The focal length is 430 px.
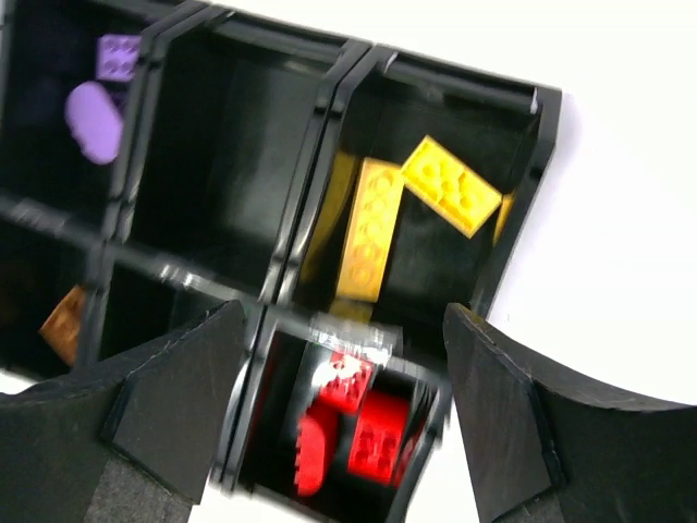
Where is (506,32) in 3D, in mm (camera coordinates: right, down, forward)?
(100, -152, 283)

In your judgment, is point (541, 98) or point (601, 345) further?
point (601, 345)

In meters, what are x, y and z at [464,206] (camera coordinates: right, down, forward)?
(0.071, -0.035, 0.281)

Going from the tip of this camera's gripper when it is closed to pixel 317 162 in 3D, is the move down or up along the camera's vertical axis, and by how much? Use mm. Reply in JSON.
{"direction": "up", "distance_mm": 74}

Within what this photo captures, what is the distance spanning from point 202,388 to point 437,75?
22.7 cm

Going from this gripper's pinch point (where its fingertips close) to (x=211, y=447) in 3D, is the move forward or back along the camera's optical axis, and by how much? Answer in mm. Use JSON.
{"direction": "back", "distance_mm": 30}

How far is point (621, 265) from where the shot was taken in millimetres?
286

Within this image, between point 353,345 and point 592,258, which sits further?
point 592,258

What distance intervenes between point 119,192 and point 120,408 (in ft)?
0.80

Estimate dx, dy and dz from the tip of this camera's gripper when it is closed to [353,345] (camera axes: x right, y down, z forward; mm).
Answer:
(3, 31, 97)

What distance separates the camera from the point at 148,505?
8.5 cm

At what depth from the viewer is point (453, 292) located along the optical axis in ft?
1.02

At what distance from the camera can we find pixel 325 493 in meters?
0.34

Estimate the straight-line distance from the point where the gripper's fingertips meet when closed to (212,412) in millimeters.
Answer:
52

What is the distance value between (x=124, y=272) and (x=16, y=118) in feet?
0.45

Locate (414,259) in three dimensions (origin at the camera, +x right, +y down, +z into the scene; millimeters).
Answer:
(42, 0, 315)

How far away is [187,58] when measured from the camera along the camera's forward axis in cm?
27.6

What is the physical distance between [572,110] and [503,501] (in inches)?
10.56

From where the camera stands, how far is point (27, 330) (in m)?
0.38

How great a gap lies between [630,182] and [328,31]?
9.19 inches

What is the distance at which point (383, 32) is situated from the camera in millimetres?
301

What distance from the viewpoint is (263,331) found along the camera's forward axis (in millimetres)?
259

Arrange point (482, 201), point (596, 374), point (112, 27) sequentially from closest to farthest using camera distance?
point (482, 201) < point (596, 374) < point (112, 27)

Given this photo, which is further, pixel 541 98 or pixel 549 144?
pixel 541 98

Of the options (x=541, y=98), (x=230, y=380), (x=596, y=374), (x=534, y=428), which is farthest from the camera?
(x=596, y=374)

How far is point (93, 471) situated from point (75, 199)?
0.36 m

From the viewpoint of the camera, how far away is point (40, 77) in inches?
12.03
